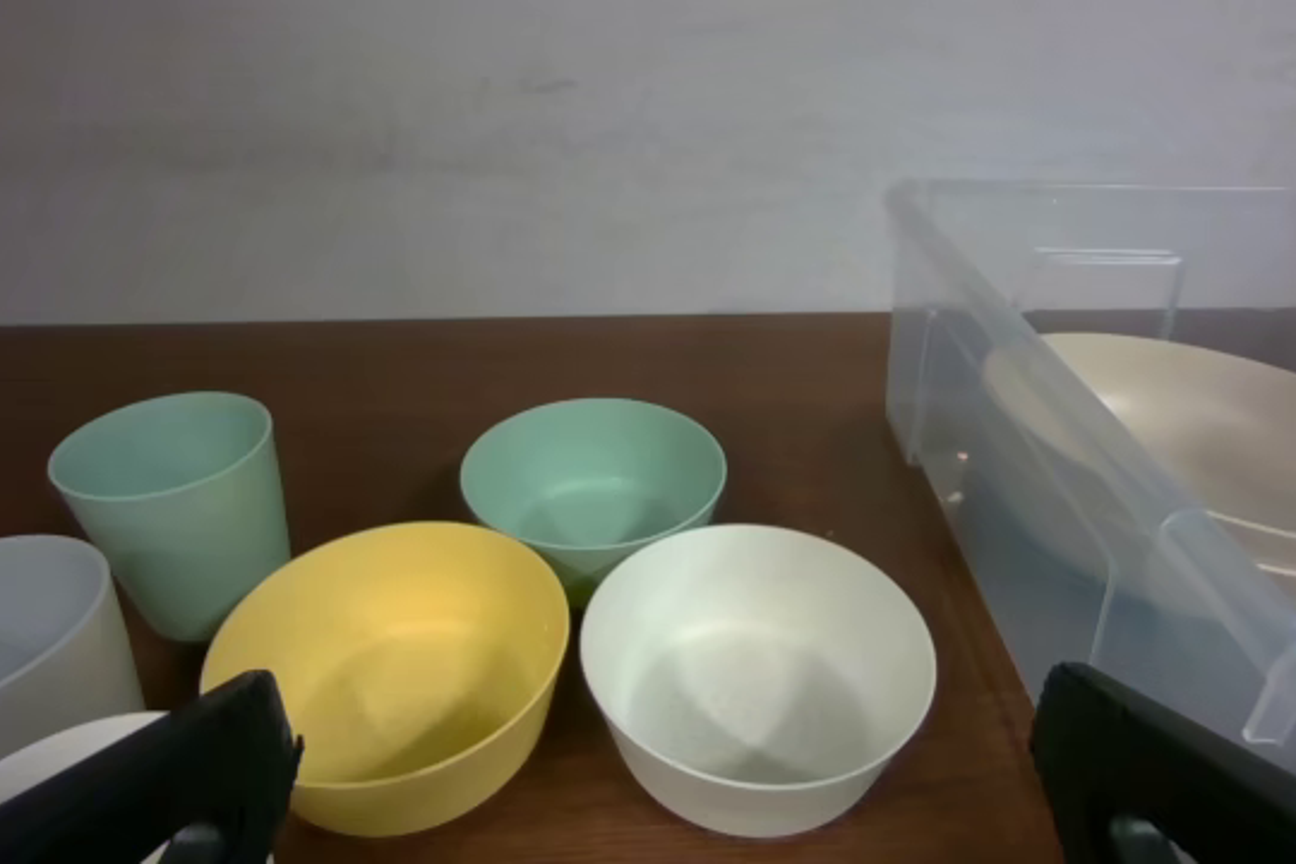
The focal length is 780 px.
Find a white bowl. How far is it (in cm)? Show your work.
Pixel: (757, 651)
Endpoints: (649, 790), (848, 550)
Span in the image = √((848 − 649)² + (790 − 550)²) = 312 px
Actual span ≈ 11.6 cm
Depth = focal length × actual span ÷ span in the image = 780 × 11.6 ÷ 312 = 29.0 cm
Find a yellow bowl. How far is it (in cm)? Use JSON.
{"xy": [406, 625], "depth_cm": 32.2}
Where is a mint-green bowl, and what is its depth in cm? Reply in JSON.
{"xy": [598, 471], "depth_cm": 41.6}
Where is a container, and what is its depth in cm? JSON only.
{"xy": [1275, 277], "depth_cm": 45.3}
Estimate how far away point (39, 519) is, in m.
0.395
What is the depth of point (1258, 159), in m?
0.588
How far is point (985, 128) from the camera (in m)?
0.564
